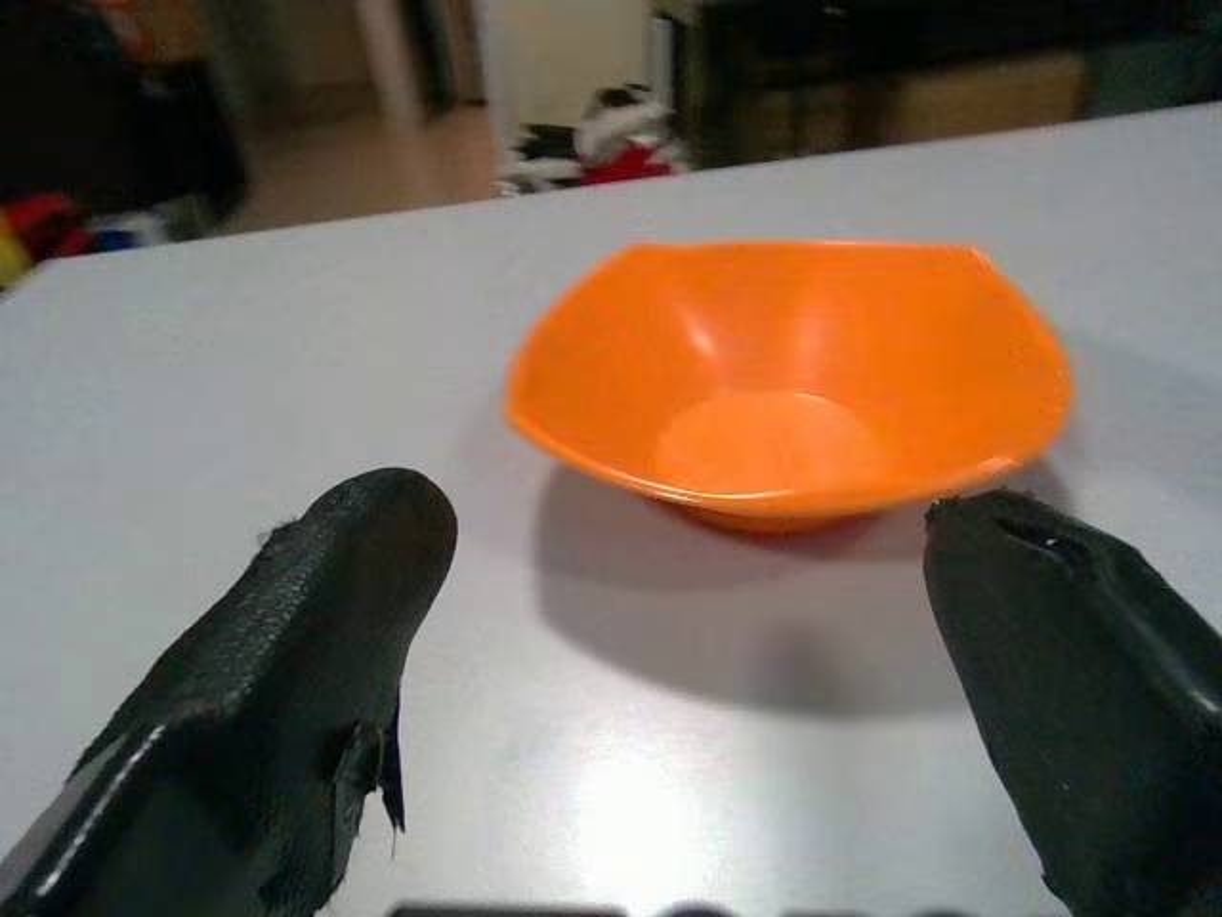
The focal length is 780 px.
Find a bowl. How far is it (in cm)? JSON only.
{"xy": [793, 375], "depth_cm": 35.2}
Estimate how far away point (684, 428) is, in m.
0.34
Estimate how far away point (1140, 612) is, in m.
0.07
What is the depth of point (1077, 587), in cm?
7.1
